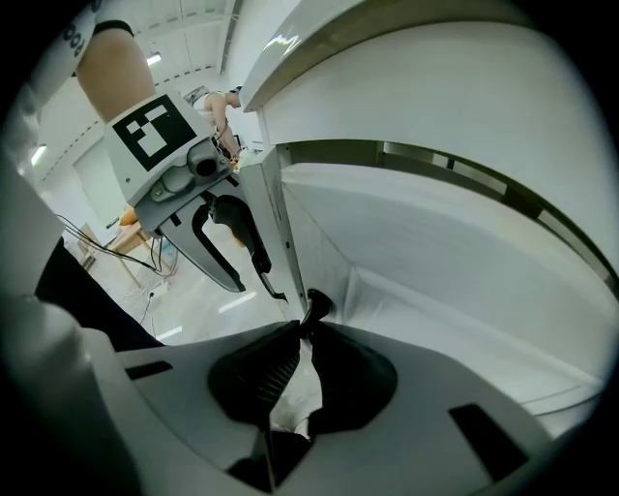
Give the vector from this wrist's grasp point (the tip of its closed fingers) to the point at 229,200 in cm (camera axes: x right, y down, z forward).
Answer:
(-7.3, -10.4, 3.2)

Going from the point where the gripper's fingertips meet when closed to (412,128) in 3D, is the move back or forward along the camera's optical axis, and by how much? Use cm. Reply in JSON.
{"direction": "back", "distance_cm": 3.9}

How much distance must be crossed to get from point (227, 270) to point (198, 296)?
3.091ft

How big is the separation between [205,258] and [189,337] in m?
0.861

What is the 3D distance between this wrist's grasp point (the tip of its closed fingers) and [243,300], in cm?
76.4

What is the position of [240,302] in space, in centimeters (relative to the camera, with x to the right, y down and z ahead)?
(-36.5, 29.6, 74.0)

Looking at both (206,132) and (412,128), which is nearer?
(412,128)

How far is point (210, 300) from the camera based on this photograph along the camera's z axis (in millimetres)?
760

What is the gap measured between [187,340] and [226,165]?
3.031 ft

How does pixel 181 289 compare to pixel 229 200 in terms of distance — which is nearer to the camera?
pixel 229 200

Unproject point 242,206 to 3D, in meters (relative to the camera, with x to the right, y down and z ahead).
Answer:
(-0.066, -0.044, 0.141)

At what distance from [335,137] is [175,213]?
175 millimetres

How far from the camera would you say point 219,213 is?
15.1cm

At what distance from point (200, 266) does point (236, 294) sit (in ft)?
2.557

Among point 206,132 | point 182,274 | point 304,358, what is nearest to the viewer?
point 206,132

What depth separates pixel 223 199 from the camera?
0.446 ft

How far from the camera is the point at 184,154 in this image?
0.286ft

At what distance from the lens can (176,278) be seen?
0.922 metres

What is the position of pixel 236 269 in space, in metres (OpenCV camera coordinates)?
(-0.474, 0.141, 0.930)

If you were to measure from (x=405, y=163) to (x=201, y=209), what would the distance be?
0.610 meters

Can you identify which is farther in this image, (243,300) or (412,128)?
(243,300)

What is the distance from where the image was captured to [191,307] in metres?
0.729

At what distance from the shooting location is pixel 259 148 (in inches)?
31.03

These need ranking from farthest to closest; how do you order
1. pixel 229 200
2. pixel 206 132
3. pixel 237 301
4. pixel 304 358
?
1. pixel 237 301
2. pixel 304 358
3. pixel 229 200
4. pixel 206 132

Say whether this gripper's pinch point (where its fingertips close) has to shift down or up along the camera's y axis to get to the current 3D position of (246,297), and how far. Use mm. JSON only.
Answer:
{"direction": "down", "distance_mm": 221}

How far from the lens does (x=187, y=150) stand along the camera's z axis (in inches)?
3.42

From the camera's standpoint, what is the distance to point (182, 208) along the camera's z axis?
11.0 centimetres
